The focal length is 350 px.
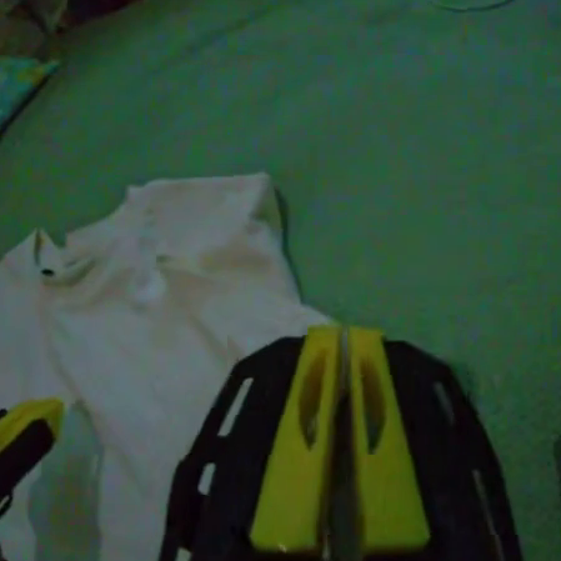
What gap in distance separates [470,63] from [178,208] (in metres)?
0.482

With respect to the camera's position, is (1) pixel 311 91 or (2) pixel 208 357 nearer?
(2) pixel 208 357

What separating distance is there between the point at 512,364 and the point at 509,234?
131mm

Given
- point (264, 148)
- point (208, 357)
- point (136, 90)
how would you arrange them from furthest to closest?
point (136, 90) > point (264, 148) > point (208, 357)

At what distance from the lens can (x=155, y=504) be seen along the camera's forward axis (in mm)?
283

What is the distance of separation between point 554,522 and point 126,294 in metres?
0.488

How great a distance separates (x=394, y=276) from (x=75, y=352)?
0.384 m

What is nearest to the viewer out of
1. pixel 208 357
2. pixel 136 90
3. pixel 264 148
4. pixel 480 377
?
pixel 480 377

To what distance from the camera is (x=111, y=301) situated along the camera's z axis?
41.4 centimetres

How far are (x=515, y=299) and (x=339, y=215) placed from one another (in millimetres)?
193

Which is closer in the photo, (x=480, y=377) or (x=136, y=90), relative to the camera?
(x=480, y=377)

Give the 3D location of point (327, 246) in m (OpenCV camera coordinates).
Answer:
(0.046, -0.034, 0.348)

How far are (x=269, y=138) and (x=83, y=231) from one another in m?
0.286

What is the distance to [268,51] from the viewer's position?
636 mm

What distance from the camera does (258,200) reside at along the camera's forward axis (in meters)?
0.385

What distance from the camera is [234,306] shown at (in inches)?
13.57

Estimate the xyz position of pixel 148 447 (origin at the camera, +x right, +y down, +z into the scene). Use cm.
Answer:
(-13.8, 15.8, 31.4)

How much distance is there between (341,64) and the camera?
531mm

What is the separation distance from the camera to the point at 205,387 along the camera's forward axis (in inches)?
12.50

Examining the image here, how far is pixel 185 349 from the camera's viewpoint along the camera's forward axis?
34.5 centimetres

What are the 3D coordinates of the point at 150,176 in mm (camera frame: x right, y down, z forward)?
(-197, -158, 516)

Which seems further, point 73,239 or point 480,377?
point 73,239

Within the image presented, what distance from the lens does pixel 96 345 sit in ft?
1.296
